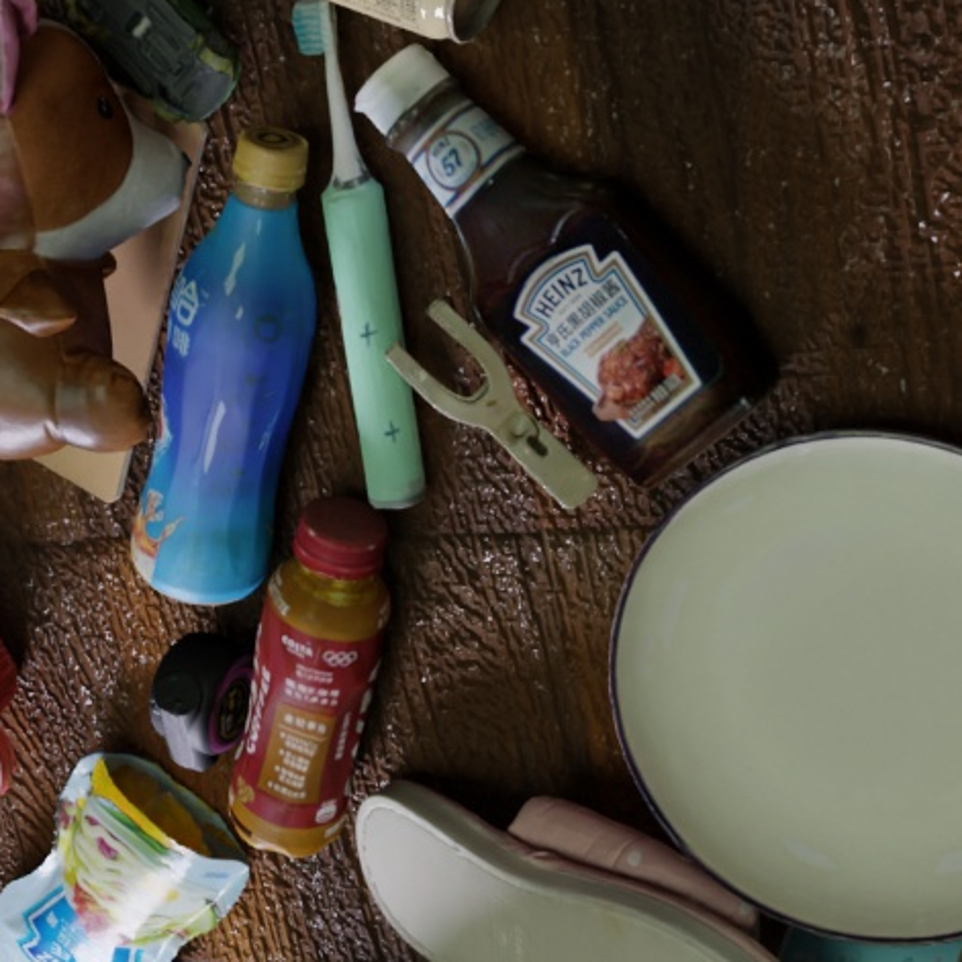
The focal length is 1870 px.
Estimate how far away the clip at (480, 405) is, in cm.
78.5
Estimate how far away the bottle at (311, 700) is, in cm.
86.5
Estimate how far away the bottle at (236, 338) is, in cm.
82.4
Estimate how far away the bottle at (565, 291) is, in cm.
73.9
